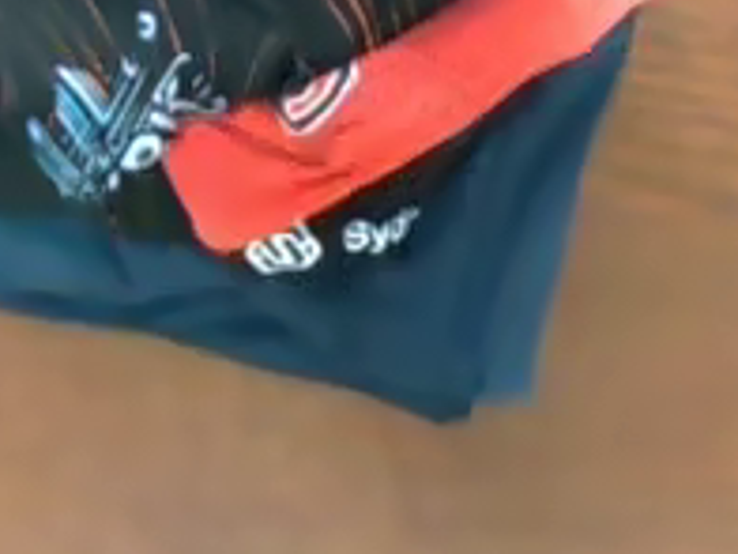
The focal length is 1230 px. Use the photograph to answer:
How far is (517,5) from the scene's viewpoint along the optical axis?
40.0 cm

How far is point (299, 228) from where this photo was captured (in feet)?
1.284

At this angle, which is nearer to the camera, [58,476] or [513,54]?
[513,54]

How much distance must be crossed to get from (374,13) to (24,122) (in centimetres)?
10.7

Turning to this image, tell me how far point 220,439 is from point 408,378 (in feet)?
0.283

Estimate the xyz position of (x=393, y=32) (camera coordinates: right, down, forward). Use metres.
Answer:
(0.008, -0.075, 0.378)

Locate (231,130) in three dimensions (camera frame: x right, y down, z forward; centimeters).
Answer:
(-4.0, -4.4, 37.5)

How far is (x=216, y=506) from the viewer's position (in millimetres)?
459

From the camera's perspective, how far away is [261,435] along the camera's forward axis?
465mm

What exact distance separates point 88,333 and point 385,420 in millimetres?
118

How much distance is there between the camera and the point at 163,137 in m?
0.364

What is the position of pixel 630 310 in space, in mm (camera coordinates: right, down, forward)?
(104, 14, 480)

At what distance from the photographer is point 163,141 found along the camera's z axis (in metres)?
0.365

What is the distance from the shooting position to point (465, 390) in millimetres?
427

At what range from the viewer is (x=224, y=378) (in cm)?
47.1

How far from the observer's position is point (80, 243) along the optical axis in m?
0.429

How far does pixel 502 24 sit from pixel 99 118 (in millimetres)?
132

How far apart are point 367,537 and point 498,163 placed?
14.7 centimetres

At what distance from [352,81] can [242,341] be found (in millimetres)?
116
